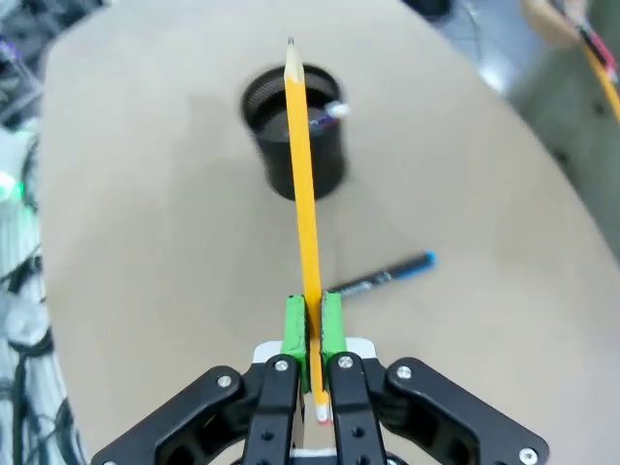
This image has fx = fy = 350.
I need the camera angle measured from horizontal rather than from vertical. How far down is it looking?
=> 68°
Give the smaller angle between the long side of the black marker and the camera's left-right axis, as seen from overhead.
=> 18°
